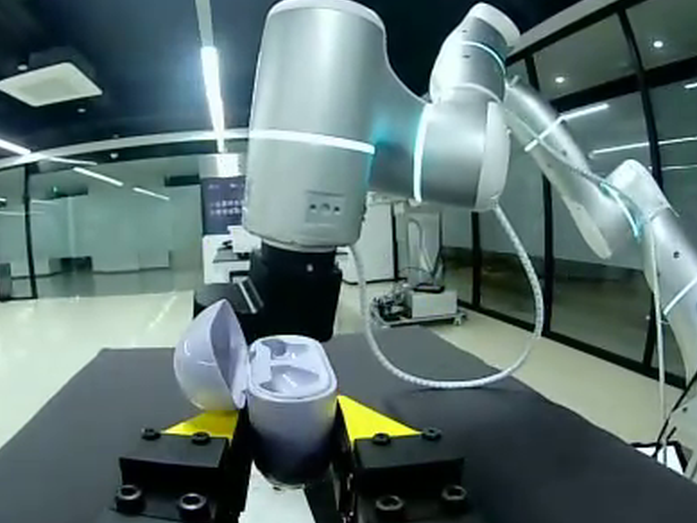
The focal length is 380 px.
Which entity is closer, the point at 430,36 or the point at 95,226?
the point at 430,36

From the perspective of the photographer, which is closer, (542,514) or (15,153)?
(542,514)

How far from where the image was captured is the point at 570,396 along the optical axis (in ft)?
5.647

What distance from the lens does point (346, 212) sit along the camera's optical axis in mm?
266

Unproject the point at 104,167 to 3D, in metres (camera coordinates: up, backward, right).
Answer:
(1.302, -4.266, -3.290)

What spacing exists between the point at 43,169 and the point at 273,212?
575.9cm

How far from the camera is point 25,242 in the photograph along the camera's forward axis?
3.873 meters

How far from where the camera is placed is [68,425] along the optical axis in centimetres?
35.0

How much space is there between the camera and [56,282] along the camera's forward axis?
404.5 centimetres

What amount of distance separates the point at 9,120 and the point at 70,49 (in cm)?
187.3

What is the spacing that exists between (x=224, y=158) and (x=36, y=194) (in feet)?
9.437

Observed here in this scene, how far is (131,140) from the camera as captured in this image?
13.892ft

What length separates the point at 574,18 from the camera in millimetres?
1904

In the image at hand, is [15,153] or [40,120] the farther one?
[15,153]

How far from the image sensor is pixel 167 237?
452.6 centimetres

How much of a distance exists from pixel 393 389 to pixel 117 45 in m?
3.337

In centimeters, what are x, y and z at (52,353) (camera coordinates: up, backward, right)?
(-73.9, -221.3, -227.1)
